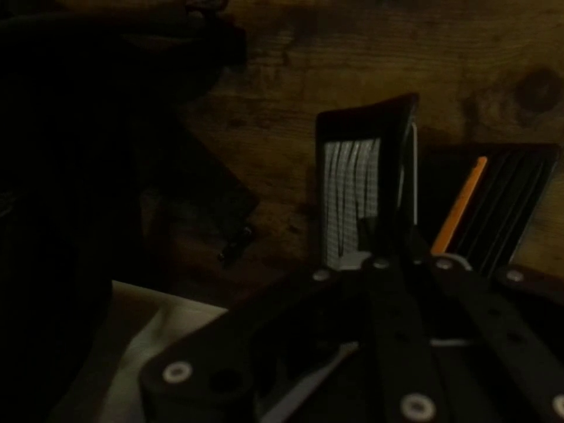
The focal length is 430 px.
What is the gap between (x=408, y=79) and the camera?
266mm

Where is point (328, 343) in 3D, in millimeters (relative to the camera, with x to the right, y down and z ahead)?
(13, 38, 125)

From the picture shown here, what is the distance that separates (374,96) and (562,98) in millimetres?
109

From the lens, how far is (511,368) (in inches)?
3.02

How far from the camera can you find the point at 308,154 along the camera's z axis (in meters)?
0.307

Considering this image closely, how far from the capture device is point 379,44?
26.4 centimetres

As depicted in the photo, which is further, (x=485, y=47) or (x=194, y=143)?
(x=194, y=143)

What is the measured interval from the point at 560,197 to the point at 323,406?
251 mm

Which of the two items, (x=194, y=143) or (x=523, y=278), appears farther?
(x=194, y=143)

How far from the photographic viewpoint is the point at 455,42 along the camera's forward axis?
0.249 meters

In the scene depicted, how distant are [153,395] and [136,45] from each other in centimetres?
27.0

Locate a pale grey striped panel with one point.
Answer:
(350, 200)

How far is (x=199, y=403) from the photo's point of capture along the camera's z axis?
8.4 centimetres

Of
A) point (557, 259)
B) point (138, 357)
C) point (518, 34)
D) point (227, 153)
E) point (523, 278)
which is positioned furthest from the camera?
point (138, 357)

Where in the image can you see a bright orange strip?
(459, 206)

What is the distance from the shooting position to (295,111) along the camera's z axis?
0.300 m

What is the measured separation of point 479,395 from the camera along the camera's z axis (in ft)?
0.262

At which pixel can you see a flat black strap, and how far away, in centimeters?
[191, 164], 34.1 centimeters

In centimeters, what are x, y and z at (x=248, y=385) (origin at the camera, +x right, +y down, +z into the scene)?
(-0.7, 3.5, 8.8)

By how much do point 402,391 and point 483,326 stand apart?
0.101ft
